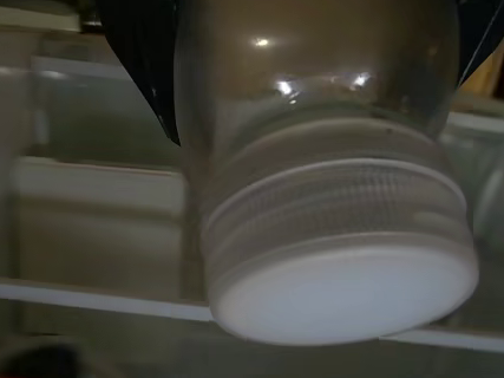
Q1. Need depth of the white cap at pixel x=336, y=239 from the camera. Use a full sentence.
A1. Measured from the camera, the white cap at pixel x=336, y=239 is 57 millimeters away.

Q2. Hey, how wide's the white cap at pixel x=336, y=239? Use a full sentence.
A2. Measured across, the white cap at pixel x=336, y=239 comes to 38 millimeters.

